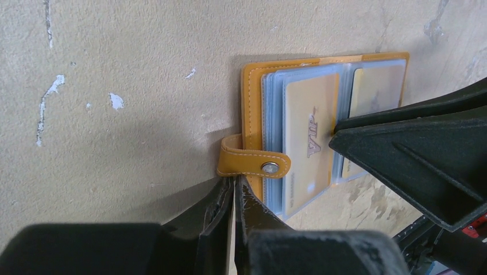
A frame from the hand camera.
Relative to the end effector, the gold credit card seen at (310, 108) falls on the right.
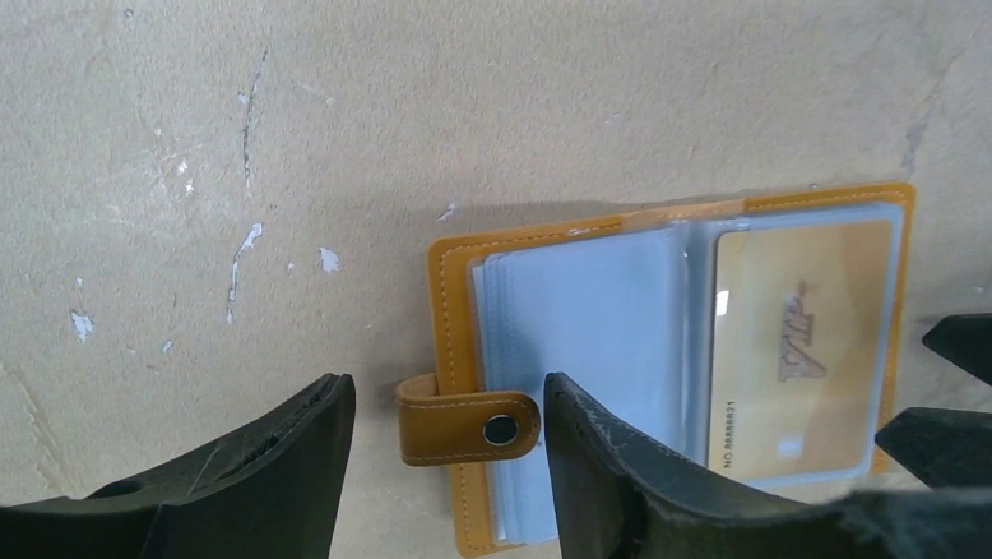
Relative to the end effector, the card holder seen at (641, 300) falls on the right.
